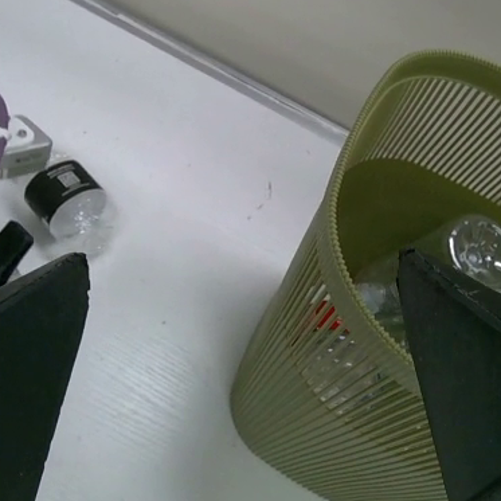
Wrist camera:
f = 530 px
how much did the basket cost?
i can't tell the basket's price from a photo.
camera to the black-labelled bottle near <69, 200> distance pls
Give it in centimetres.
47.5
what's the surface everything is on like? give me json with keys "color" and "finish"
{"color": "white", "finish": "smooth and slightly shiny"}
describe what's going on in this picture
a slatted olive-green basket stands on a white surface with clear plastic bottles inside it. to the left, a clear bottle with a black label lies on its side near a small whitish object and something purple at the edge. dark gripper fingers show at the left and right sides of the view.
